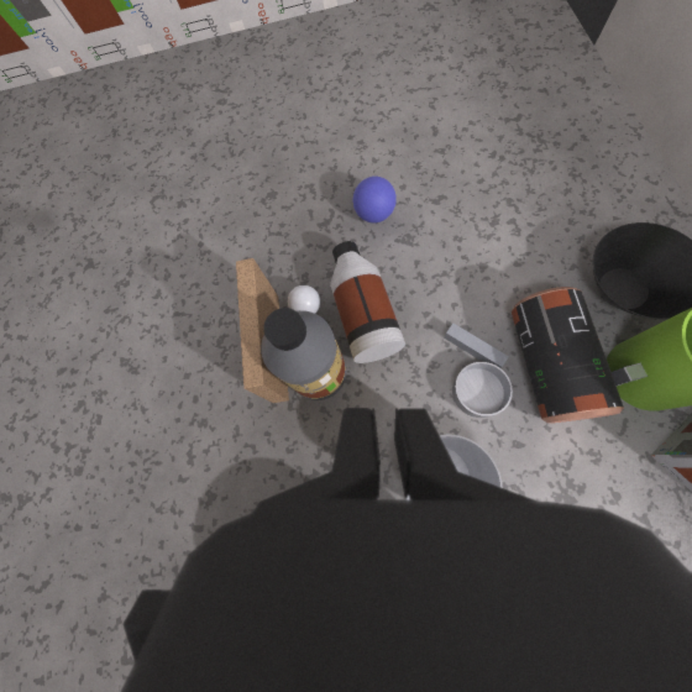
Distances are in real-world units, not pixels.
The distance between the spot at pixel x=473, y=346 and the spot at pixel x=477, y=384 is 4.1 cm.
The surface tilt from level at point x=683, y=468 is 90 degrees.
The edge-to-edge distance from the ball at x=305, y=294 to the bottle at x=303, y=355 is 3.1 cm.
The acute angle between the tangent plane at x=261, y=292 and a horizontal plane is 89 degrees.
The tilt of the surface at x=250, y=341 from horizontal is 0 degrees.
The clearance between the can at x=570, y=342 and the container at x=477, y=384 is 1.9 cm.
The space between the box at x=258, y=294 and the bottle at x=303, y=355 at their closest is 0.5 cm.
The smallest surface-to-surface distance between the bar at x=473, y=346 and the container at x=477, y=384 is 0.5 cm.
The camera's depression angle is 72 degrees.
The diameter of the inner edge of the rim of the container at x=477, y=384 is 5.2 cm.
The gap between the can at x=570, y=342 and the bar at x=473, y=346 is 1.3 cm.
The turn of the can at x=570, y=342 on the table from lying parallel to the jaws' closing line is 83 degrees.
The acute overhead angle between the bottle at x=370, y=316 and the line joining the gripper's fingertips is 73 degrees.
